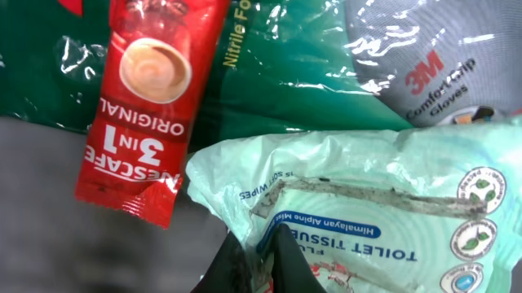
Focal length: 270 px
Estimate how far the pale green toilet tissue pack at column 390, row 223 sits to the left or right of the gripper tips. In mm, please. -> 47 millimetres to the right
